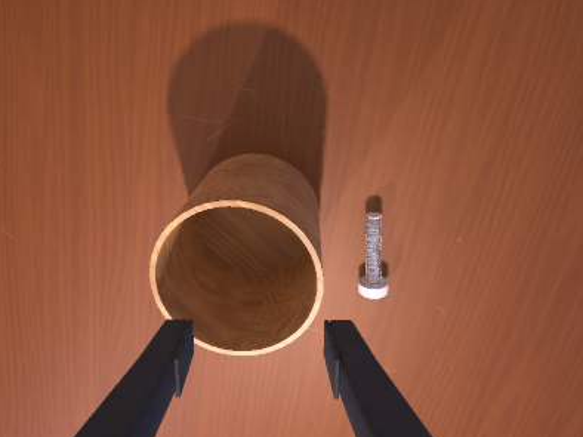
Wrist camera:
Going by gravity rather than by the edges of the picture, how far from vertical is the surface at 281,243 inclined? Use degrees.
90

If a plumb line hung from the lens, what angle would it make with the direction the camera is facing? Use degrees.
22

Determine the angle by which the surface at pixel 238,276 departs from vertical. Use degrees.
1

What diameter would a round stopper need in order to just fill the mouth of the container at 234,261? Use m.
0.078

